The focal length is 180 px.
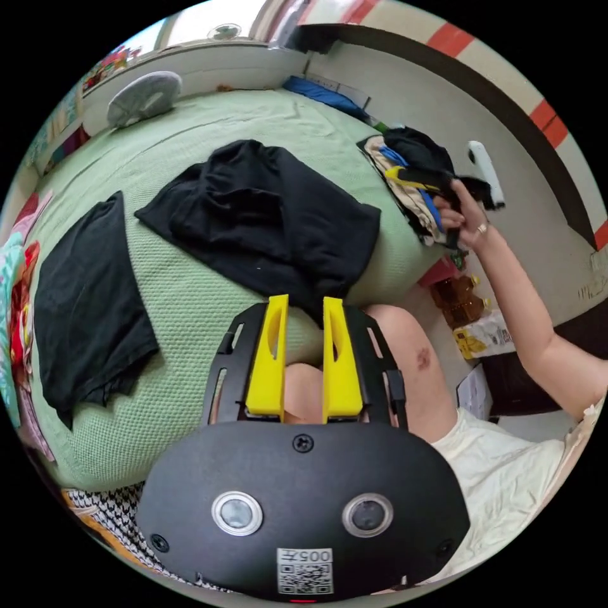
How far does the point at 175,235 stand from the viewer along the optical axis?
24.7 centimetres

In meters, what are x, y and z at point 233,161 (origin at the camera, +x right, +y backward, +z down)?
(-0.173, -0.307, -0.339)

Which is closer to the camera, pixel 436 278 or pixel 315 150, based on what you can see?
pixel 315 150

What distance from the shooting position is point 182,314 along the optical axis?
0.768ft

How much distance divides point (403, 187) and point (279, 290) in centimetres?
48.2

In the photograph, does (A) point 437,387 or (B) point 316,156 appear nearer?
(A) point 437,387

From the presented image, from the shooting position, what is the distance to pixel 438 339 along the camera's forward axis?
3.813 ft

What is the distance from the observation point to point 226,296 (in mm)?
261

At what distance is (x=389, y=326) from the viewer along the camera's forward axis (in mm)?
269

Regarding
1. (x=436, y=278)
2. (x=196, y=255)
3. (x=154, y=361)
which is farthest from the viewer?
(x=436, y=278)

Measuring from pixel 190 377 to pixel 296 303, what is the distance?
0.201 m

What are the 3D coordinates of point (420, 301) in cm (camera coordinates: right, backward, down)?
(85.7, -119.1, -5.5)

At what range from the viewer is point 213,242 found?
262mm

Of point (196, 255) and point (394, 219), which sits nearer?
point (196, 255)

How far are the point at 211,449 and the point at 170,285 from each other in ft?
0.945

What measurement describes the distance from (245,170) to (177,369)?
0.418 metres

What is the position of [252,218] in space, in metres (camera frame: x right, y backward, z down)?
(-0.101, -0.291, -0.164)

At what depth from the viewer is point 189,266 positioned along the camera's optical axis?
10.11 inches

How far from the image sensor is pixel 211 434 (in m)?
0.045

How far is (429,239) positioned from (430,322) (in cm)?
98.8

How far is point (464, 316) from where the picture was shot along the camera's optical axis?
3.564 ft

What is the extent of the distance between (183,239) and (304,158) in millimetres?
398

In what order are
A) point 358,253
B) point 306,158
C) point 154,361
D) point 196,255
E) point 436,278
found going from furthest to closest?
1. point 436,278
2. point 306,158
3. point 358,253
4. point 196,255
5. point 154,361
